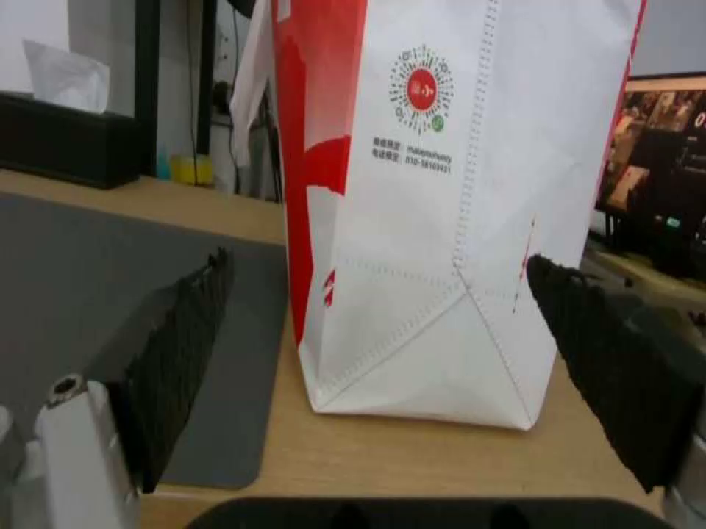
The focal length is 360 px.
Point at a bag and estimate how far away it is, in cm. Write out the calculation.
Location: (456, 220)
Opposite edges: (286, 214), (589, 214)
Apparent span = 589 - 286 = 303 px
Real span ≈ 23.4 cm
Distance = focal length · real span / apparent span = 360 · 23.4 / 303 = 27.8 cm
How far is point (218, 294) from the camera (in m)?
0.12
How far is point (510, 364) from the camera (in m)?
0.28
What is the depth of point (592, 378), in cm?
9.5
